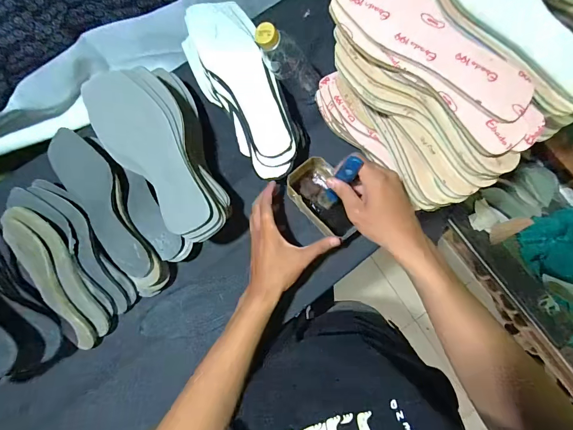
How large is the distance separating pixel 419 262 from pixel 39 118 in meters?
0.83

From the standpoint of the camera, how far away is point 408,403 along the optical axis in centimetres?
28.2

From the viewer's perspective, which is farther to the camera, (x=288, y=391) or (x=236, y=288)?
(x=236, y=288)

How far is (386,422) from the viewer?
265 mm

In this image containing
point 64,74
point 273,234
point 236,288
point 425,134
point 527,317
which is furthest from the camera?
point 527,317

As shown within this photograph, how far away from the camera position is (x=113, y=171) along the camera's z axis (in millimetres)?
491

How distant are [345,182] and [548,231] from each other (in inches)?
26.17

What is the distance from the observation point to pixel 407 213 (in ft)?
1.30

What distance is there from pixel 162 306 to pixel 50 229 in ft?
0.68

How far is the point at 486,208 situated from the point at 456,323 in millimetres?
569

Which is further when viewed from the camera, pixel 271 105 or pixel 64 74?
pixel 64 74

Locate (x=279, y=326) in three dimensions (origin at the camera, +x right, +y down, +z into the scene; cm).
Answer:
(-1.1, 17.8, 52.7)

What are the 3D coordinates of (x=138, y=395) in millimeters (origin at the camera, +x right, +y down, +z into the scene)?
(-223, 271, 498)

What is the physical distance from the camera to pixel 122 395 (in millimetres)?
500

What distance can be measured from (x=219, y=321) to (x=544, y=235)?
784mm

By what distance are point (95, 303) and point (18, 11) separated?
1.604 feet

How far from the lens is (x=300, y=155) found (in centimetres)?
54.3

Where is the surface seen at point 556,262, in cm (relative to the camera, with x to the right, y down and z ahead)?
(63.3, 11.1, 77.8)

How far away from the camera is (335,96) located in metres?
0.49

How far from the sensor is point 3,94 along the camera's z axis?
24.44 inches

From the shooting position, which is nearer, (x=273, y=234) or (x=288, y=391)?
(x=288, y=391)

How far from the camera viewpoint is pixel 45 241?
51.0 centimetres

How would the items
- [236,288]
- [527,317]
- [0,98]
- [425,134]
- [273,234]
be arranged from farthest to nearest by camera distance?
[527,317], [0,98], [236,288], [273,234], [425,134]
